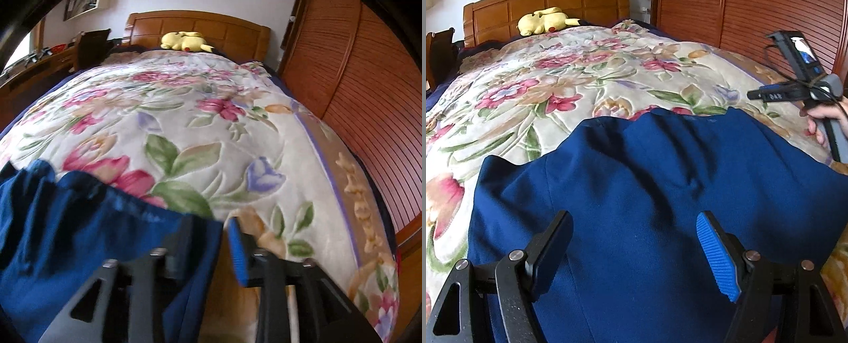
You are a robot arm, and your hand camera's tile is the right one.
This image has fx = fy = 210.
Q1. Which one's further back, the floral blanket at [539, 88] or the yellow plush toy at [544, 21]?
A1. Looks like the yellow plush toy.

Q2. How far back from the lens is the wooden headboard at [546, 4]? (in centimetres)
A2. It's about 112.2 cm away.

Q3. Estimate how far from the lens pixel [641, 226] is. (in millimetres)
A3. Roughly 203 mm.

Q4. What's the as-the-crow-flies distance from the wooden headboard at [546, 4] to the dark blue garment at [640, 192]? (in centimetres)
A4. I'd say 176.5 cm.

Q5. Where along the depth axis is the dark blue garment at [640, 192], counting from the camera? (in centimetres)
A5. The camera is 23.5 cm from the dark blue garment at [640, 192].

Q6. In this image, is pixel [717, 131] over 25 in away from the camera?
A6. No.

